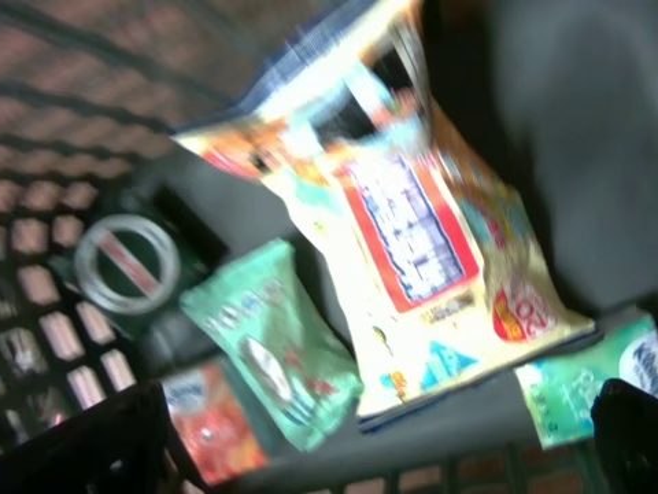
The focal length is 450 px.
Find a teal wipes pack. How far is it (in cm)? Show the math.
Location: (250, 306)
Edges: (227, 266), (346, 413)
Apparent size = √((346 - 227)² + (413 - 266)²) = 189 px
True size ≈ 11.0 cm
Depth = focal length · true size / apparent size = 450 · 11.0 / 189 = 26.2 cm
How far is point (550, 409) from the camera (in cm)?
23.5
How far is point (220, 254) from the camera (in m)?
0.280
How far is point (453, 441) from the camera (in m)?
0.271
